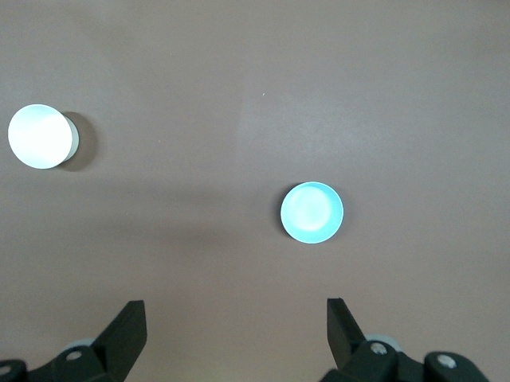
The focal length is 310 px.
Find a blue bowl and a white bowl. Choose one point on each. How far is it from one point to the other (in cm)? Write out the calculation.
Blue bowl: pixel (312, 207), depth ≈ 62.5 cm
White bowl: pixel (43, 135), depth ≈ 59.7 cm
Offset in the image plane ≈ 54.9 cm
Depth offset = 62.5 − 59.7 = 2.8 cm
Distance = √(offset in the image plane² + depth offset²) = √(54.9² + 2.8²) = 55.0 cm
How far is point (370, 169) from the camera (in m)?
0.620
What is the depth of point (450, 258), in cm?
63.7
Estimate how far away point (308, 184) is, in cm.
60.3
